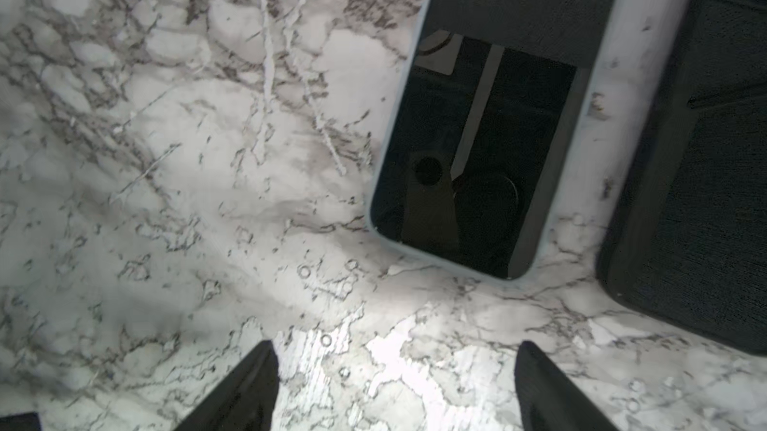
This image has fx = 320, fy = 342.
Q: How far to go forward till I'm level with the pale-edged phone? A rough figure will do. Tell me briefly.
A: It's 69 millimeters.
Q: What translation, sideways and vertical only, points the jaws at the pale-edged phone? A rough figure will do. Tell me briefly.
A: Translate 41 millimeters to the right and 55 millimeters up.
